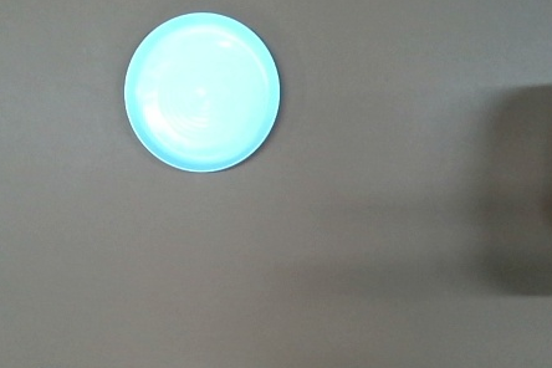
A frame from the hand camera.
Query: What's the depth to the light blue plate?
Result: 58 cm
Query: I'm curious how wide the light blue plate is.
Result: 19 cm
